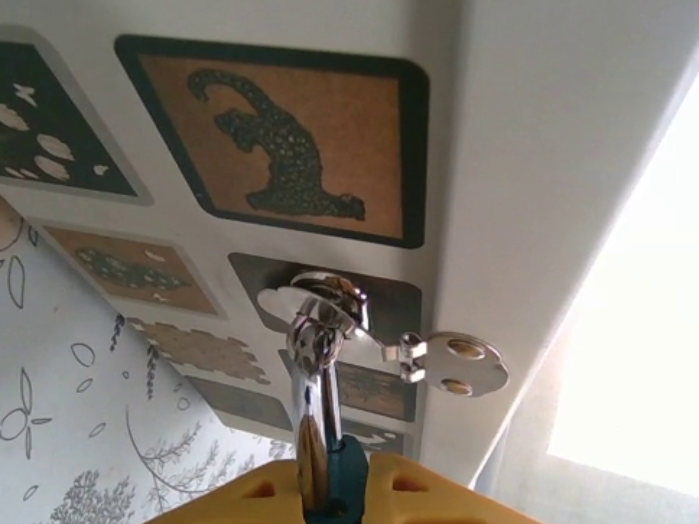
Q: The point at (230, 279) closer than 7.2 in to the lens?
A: Yes
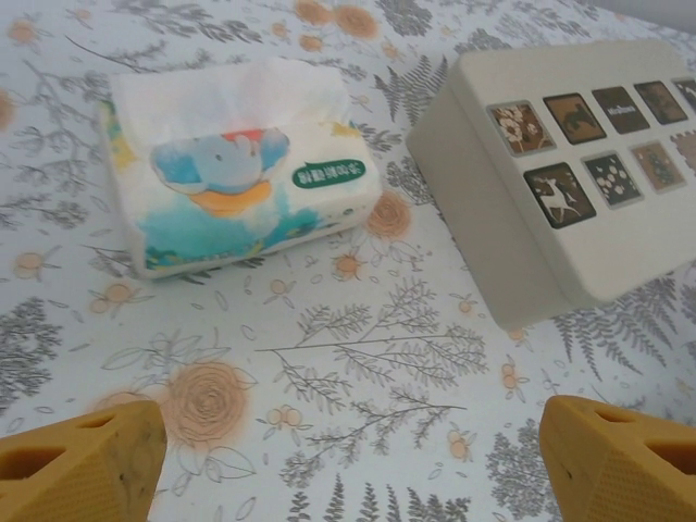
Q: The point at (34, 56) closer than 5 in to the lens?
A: No
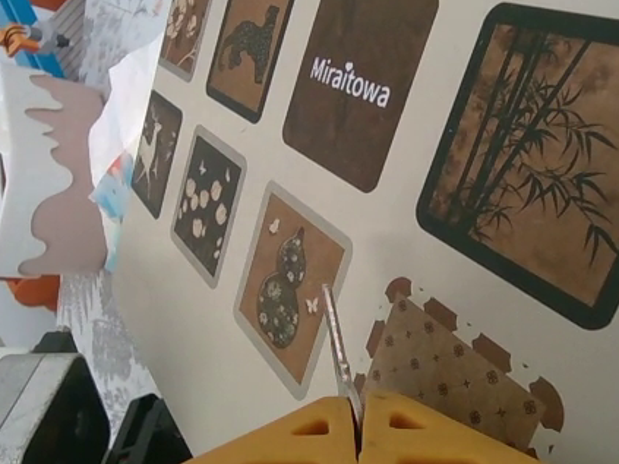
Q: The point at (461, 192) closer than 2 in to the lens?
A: No
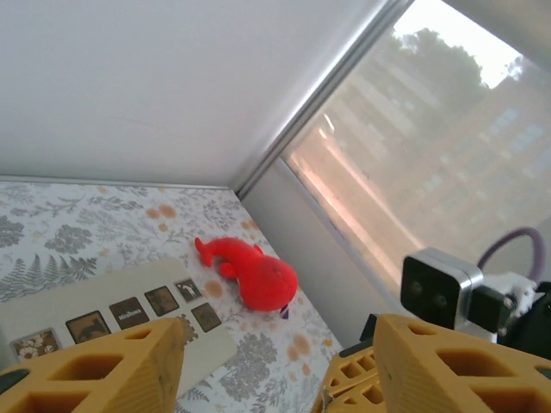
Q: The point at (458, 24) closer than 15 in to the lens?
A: No
